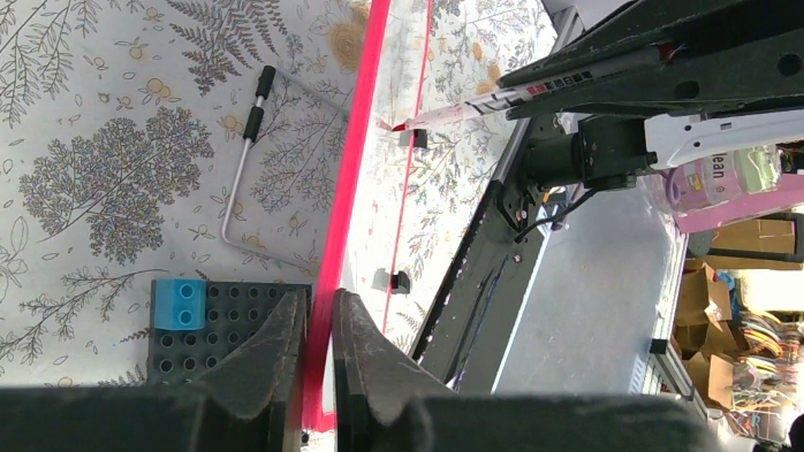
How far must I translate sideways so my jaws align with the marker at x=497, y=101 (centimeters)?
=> right 8.3
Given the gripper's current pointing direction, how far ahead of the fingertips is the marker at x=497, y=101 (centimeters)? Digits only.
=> 12.6
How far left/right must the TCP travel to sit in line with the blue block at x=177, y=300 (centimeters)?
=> left 9.6
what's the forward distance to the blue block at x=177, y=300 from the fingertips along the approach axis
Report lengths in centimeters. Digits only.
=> 9.2
